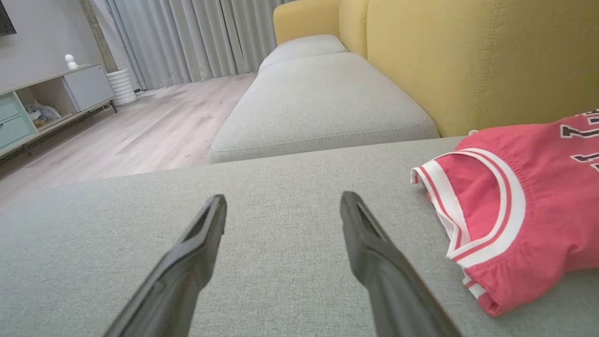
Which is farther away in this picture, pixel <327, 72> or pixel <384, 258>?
pixel <327, 72>
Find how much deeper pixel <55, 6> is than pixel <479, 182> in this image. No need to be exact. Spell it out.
two hundred twenty-three centimetres
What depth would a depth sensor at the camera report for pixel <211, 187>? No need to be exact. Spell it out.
forty-two centimetres
